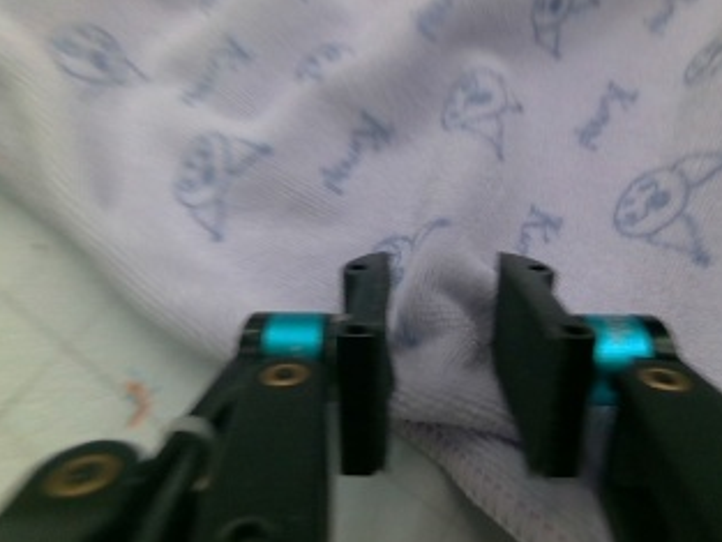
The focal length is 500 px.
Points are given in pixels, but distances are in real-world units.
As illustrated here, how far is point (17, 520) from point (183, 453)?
0.055ft

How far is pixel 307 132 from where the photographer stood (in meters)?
0.136

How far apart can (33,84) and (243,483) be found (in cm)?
13.0

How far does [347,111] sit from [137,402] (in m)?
0.091

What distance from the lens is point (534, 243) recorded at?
4.70 inches

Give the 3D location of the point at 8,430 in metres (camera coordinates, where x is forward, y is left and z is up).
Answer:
(0.116, 0.078, -0.036)

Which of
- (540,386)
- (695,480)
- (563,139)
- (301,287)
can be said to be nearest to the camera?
(695,480)

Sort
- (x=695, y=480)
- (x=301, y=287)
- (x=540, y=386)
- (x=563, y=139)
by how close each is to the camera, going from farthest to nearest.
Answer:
(x=563, y=139) > (x=301, y=287) > (x=540, y=386) > (x=695, y=480)

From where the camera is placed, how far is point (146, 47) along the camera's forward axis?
0.516 feet

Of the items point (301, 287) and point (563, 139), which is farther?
point (563, 139)

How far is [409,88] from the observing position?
0.147 m

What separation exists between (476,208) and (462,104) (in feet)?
0.139

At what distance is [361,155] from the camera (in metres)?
0.136

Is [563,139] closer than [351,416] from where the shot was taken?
No

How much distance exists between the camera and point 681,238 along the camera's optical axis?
114 mm

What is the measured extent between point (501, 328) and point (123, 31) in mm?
147

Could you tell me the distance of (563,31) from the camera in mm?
160

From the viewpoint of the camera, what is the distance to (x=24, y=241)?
0.140m

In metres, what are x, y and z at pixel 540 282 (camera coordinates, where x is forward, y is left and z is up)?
(0.088, -0.032, -0.002)

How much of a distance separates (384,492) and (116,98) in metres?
0.127

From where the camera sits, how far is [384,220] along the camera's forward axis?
12.4 cm

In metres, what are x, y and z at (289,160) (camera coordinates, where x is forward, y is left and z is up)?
(0.131, 0.018, 0.029)
